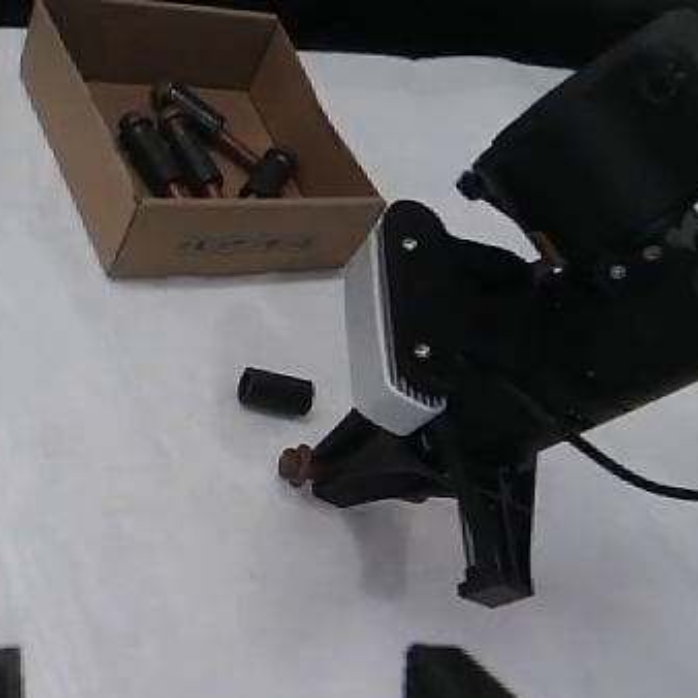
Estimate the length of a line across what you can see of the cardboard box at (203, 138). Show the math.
Actual span ~ 15.8 cm
Edges: (48, 138), (339, 138)
Span in the image = 339 - 48 = 291 px
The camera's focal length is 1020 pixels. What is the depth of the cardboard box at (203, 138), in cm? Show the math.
Distance = focal length * actual span / span in the image = 1020 * 15.8 / 291 = 55.4 cm
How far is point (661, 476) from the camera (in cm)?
57.3
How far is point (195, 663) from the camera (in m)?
0.41
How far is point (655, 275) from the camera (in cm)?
30.0
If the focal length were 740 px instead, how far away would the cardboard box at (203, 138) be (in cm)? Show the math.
Distance = focal length * actual span / span in the image = 740 * 15.8 / 291 = 40.2 cm
